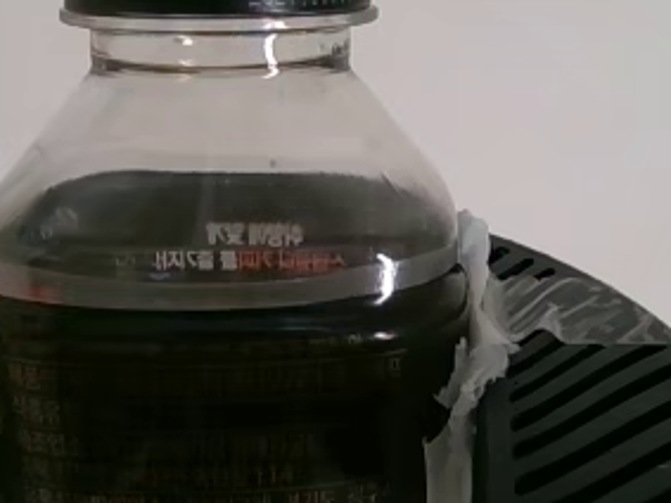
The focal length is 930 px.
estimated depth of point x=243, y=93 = 4.1 inches
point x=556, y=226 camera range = 25.4 inches
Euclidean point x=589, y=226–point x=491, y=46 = 6.6 inches
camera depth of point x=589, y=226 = 25.7 inches
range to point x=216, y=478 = 3.7 inches
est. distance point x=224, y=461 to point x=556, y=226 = 22.8 inches
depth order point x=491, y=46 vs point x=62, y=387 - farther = Point x=491, y=46
